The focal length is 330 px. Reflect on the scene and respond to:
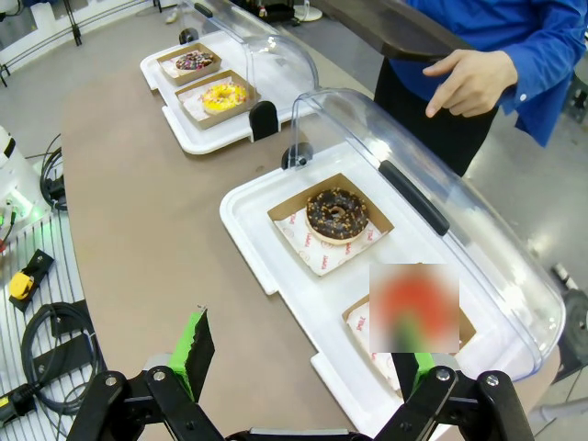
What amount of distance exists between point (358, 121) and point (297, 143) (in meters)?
0.135

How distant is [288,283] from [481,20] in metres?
0.571

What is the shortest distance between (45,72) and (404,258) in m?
3.669

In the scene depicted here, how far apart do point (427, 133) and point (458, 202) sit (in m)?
0.487

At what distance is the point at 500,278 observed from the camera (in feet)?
0.866

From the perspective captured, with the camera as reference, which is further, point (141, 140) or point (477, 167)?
point (477, 167)

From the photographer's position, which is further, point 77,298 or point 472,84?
point 77,298

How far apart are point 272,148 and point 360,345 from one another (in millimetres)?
380

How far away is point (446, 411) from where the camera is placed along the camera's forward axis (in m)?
0.086

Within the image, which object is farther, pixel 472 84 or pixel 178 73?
pixel 178 73

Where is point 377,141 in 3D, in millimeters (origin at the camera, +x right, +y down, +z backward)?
(92, -96, -355)

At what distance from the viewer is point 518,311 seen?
0.822 ft

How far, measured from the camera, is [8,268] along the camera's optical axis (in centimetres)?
59.9

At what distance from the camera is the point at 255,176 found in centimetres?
56.6

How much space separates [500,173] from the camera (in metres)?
1.702

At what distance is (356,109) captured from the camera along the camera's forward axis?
1.297ft

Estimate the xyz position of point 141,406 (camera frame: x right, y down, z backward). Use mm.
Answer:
(-48, 56, -87)

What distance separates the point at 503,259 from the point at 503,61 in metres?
0.270

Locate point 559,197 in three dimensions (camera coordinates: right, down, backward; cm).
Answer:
(168.5, -19.0, -163.9)

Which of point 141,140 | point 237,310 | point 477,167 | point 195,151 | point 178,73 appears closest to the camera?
point 237,310

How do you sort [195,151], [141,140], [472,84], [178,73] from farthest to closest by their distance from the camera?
[178,73]
[141,140]
[195,151]
[472,84]

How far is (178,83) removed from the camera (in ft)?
2.265

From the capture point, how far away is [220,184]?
55.6 centimetres
